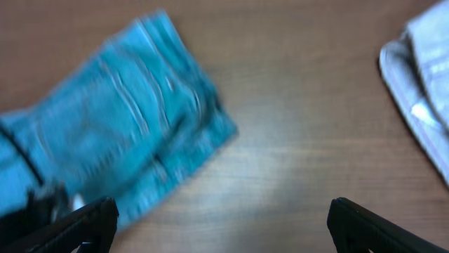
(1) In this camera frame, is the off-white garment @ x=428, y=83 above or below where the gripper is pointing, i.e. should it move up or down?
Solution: up
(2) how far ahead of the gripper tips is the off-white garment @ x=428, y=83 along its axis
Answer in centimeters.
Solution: 16.6
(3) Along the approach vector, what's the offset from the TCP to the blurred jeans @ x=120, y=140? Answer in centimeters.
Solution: 18.7
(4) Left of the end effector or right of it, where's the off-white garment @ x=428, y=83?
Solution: right
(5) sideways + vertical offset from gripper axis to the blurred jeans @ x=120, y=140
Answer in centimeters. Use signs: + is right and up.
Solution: (-13.4, -6.9)
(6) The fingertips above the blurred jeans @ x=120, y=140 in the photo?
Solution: no
